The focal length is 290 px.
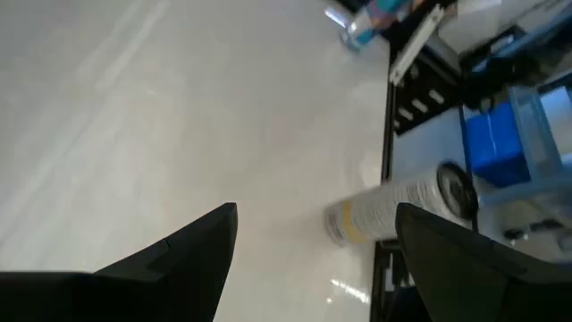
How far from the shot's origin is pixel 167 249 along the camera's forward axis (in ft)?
0.228

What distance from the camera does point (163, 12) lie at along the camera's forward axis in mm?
349

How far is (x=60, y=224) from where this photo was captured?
9.00 inches

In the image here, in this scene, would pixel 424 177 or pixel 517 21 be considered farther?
pixel 517 21

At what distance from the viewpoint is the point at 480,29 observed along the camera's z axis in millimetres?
2828

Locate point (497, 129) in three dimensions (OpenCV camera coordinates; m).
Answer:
(1.628, -0.270, 2.234)

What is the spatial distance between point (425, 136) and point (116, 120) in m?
2.148

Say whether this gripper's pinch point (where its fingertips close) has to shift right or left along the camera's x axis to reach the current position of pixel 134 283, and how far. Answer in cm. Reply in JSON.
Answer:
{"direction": "left", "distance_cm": 3.7}

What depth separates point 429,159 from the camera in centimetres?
200.3

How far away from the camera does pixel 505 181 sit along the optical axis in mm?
2187

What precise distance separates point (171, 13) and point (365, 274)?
407 millimetres

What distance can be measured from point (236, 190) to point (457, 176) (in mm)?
215

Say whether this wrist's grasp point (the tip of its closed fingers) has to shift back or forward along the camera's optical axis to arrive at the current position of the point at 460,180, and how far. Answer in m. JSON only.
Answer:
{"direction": "forward", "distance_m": 0.143}

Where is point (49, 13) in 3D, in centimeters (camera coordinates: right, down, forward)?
(-23.5, -14.7, 28.1)

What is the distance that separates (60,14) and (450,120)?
2.634 m

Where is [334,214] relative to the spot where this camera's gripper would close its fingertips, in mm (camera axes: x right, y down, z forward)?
(45, 41, 237)

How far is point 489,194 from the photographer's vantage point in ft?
6.692

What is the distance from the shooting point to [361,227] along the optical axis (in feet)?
1.030

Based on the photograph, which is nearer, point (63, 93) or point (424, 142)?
point (63, 93)

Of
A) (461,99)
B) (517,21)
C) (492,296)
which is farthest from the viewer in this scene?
(517,21)

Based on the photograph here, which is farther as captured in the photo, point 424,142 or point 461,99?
point 424,142

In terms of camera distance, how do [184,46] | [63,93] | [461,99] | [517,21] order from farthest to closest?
[517,21], [461,99], [184,46], [63,93]

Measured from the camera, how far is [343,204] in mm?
343

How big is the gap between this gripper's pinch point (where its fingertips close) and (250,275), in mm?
211

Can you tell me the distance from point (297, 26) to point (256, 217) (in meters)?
0.327

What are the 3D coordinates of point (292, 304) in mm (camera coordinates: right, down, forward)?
(4, 148, 304)

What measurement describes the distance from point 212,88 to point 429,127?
2.156 meters
